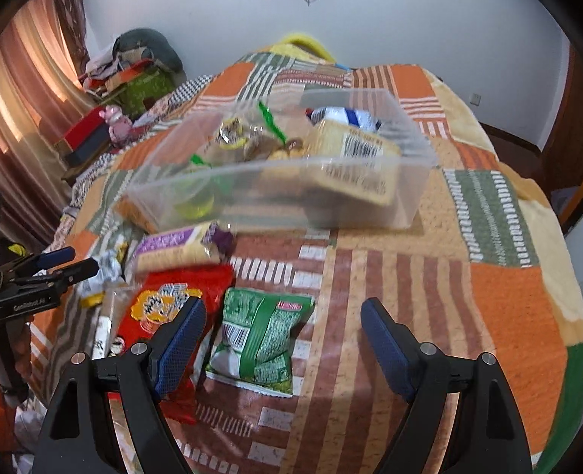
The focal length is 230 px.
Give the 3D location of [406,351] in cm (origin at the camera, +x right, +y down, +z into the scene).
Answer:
(4.2, 4.0, 6.9)

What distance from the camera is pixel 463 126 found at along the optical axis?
35.5cm

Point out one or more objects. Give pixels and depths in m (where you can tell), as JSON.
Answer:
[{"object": "bed", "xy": [420, 278], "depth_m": 0.155}, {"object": "plain pale wall", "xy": [402, 36]}]

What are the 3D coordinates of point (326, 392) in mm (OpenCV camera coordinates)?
(22, 92, 115)

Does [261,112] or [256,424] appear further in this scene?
[261,112]

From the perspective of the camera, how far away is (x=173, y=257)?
17.1 centimetres

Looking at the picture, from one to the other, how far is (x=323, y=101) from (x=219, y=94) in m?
0.463

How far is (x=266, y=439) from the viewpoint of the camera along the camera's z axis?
97mm

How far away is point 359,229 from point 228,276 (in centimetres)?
11.2

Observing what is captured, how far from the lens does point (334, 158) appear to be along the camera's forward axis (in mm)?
142

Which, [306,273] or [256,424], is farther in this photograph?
[306,273]

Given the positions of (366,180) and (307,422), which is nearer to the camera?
(307,422)

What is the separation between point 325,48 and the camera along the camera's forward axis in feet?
3.633

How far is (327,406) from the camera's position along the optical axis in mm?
109

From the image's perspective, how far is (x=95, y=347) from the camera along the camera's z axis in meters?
0.124

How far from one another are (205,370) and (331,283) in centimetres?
10.6

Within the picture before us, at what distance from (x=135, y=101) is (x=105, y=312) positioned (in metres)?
1.596

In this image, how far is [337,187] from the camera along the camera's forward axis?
162mm
